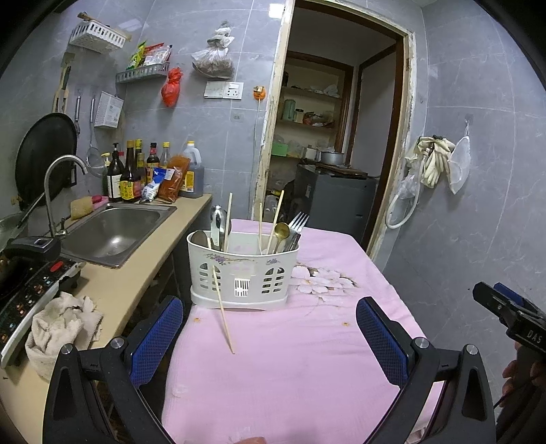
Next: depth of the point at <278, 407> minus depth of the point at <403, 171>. -28.9 in
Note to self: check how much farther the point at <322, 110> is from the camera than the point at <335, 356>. 65.9 in
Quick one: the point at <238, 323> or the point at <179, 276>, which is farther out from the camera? The point at <179, 276>
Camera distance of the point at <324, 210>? 55.8 in
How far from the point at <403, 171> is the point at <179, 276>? 55.0 in
